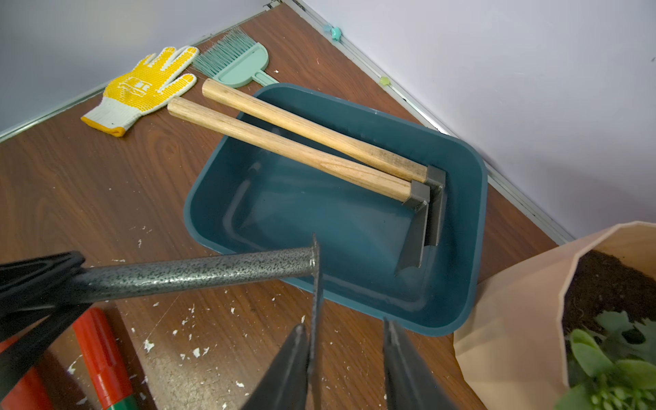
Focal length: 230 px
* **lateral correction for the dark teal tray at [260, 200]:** left
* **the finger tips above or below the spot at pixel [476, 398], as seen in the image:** above
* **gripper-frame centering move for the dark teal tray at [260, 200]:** 130 mm left, 65 mm down
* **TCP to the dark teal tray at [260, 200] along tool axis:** 265 mm
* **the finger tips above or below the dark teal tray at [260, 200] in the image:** below
